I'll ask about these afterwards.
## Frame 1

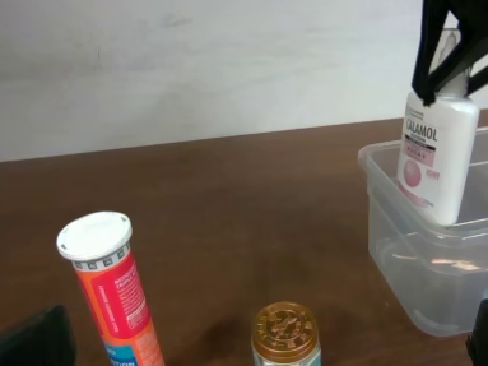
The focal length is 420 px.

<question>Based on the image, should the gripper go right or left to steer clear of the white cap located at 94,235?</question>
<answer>right</answer>
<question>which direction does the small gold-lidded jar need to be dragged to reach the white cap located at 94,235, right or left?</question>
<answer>left</answer>
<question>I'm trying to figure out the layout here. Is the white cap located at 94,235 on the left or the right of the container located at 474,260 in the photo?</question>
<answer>left</answer>
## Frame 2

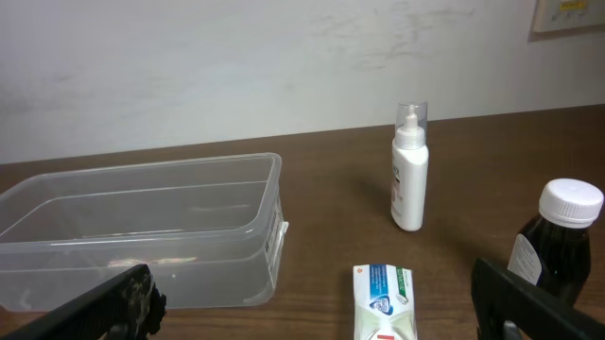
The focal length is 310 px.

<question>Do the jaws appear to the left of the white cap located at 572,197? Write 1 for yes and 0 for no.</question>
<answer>1</answer>
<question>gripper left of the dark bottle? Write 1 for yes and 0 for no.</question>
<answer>1</answer>
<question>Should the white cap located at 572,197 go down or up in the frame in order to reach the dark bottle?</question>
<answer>down</answer>
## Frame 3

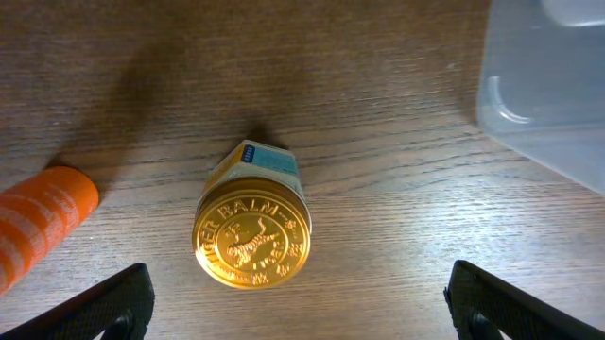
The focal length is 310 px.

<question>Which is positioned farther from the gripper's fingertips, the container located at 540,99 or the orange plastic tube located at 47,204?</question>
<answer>the container</answer>
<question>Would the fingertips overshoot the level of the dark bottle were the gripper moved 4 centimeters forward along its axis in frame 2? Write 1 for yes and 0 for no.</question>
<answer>0</answer>
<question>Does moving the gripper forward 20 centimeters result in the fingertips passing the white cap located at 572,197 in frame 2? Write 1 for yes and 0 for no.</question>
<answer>1</answer>
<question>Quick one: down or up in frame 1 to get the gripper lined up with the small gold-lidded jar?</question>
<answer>down</answer>
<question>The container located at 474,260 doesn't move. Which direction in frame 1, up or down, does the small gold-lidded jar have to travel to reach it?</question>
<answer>up</answer>
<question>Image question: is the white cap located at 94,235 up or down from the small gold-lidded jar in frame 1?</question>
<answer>up</answer>
